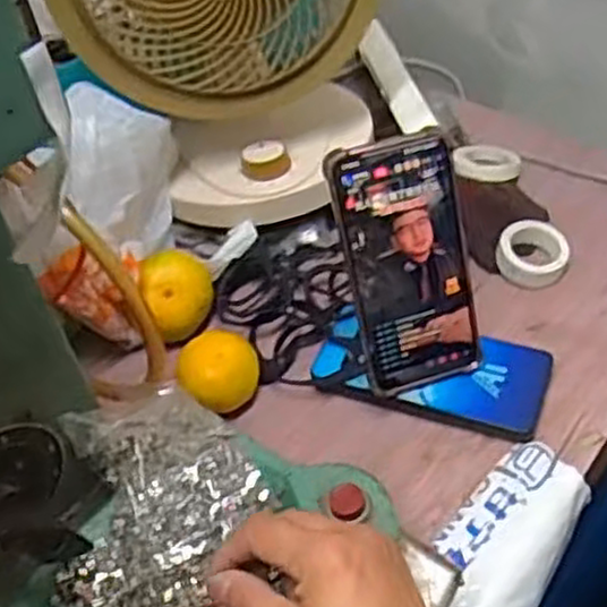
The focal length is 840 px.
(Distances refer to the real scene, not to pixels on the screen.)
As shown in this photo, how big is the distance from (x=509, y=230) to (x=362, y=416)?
186mm

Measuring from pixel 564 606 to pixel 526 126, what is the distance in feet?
1.799

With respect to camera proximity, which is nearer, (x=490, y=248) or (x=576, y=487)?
(x=576, y=487)

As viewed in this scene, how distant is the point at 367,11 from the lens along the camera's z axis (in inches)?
23.95

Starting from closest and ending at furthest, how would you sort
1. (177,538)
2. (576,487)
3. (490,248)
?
1. (177,538)
2. (576,487)
3. (490,248)

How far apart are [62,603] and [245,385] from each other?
0.634 ft

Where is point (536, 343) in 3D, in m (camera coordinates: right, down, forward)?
(0.172, 0.030, 0.605)

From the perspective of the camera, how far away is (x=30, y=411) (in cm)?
41.2

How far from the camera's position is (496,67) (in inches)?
39.13

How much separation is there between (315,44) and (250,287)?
0.628 ft

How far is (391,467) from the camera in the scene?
55.4 cm

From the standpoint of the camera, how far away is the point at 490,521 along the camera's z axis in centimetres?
51.1

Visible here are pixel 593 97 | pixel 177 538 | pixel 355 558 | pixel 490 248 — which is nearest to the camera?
pixel 355 558

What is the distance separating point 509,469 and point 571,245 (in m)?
0.215

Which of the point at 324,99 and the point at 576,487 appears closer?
the point at 576,487

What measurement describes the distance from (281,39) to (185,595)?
38.3 centimetres

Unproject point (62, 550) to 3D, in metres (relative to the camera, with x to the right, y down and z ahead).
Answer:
(-0.114, 0.118, 0.412)

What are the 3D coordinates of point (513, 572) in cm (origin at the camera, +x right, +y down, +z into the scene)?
(12.7, 16.2, 49.3)

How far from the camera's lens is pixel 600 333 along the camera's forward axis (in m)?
0.603

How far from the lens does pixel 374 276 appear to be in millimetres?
526

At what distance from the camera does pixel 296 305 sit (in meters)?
0.643

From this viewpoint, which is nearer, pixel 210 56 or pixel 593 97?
pixel 210 56

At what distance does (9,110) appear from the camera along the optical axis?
0.916 ft
